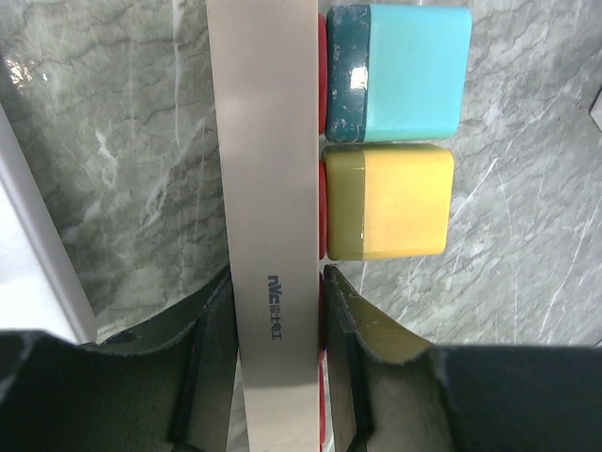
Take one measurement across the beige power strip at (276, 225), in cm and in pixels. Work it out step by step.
True span ≈ 2.7 cm
Edges: (227, 226), (317, 225)
Span in pixels = √((317 - 227)² + (226 - 225)²) = 90 px
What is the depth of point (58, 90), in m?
0.115
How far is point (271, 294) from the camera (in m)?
0.119
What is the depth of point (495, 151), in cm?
22.2
